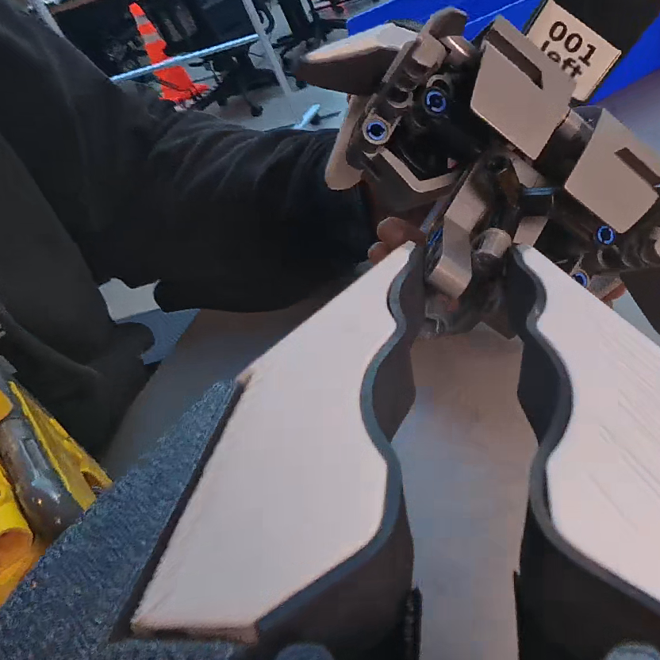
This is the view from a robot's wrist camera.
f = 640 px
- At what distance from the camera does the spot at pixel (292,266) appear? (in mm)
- Its depth is about 406 millimeters.
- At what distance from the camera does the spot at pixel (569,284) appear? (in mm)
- Its depth is about 110 millimeters.
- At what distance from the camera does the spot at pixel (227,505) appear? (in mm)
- Its depth is about 80 millimeters.
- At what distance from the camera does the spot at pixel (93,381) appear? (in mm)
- Its depth is about 369 millimeters.
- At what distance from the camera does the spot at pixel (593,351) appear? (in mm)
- Its depth is about 93 millimeters.
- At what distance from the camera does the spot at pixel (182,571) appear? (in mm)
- Its depth is about 74 millimeters.
